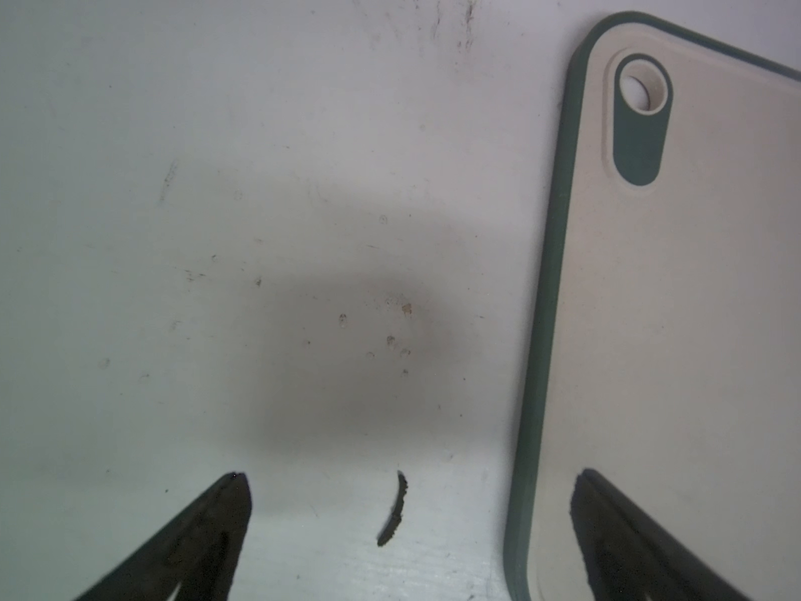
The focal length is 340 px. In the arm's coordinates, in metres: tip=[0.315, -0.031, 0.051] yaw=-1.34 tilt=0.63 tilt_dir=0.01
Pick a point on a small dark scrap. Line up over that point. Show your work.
Small dark scrap: pixel (389, 529)
Spot straight below the gripper: (397, 444)
Offset right in the image ≈ -0.004 m
Offset up in the image ≈ -0.030 m
Image right, in the arm's axes = (cos(yaw), sin(yaw)) = (cos(-1.34), sin(-1.34)) = (0.229, -0.973)
Image up, in the arm's axes = (-sin(yaw), cos(yaw)) = (0.973, 0.229)
Move = offset right × image right + offset up × image up = -0.004 × (0.229, -0.973) + (-0.030) × (0.973, 0.229) = (-0.030, -0.003) m
New position = tip + move = (0.315, -0.031) + (-0.030, -0.003) = (0.285, -0.034) m
Length of the move = √((-0.030)² + (-0.003)²) = 0.030 m
Lined up before the move (within 0.02 m)? 0.030 ≥ 0.02, so no
